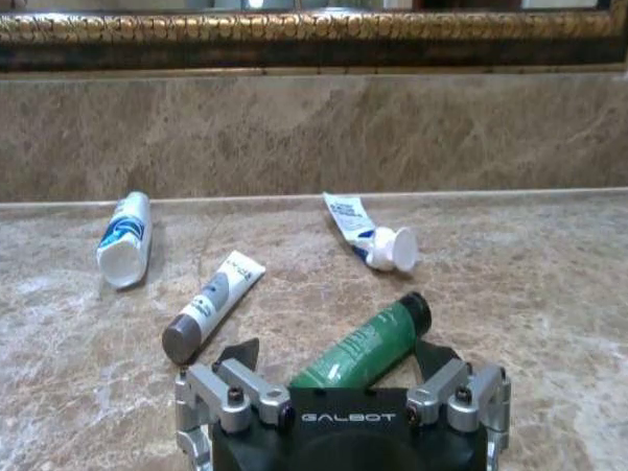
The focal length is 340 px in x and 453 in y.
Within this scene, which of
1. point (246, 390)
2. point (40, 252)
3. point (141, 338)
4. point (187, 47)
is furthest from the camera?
point (187, 47)

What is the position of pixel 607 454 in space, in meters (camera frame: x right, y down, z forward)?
(0.145, 0.081, 0.165)

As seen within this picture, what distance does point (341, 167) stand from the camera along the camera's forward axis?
0.48m

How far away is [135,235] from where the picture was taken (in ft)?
0.97

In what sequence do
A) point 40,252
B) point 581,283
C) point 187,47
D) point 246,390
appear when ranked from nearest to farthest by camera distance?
point 246,390, point 581,283, point 40,252, point 187,47

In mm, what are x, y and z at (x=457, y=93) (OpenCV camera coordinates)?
(191, -143, 454)

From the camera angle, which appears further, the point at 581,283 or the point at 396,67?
the point at 396,67

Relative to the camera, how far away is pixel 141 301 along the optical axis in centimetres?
28.2

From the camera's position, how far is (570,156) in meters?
0.48

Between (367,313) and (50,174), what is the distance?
1.501 feet

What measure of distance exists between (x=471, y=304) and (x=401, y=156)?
24.0cm

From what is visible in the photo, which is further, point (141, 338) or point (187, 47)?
point (187, 47)

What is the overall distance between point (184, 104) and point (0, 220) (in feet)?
0.81

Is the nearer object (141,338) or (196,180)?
(141,338)

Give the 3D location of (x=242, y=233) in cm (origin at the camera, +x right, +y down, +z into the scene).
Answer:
(-8.1, -0.2, 38.7)

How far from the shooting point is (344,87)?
448 mm

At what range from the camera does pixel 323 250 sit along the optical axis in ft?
1.16

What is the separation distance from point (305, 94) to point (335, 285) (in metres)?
0.23

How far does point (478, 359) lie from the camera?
224mm

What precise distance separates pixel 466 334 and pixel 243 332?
6.29 inches

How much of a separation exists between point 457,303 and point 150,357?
0.753 ft

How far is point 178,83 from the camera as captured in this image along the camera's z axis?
1.442 ft

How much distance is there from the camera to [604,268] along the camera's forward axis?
31.1 centimetres
